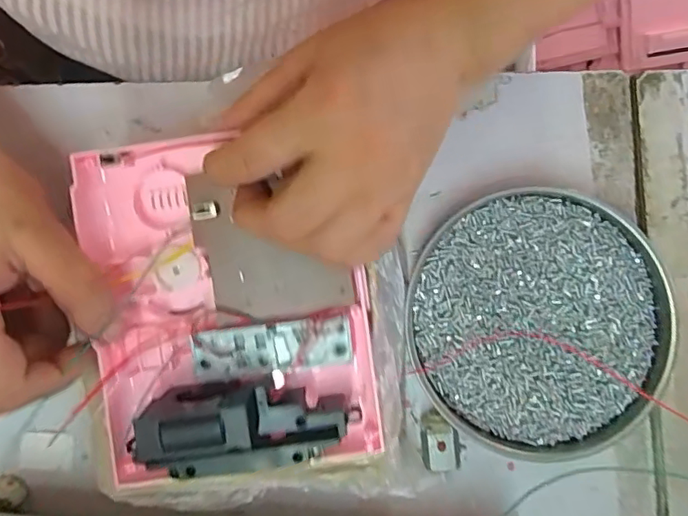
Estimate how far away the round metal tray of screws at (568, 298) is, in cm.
29.4
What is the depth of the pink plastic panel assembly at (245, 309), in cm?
26.7
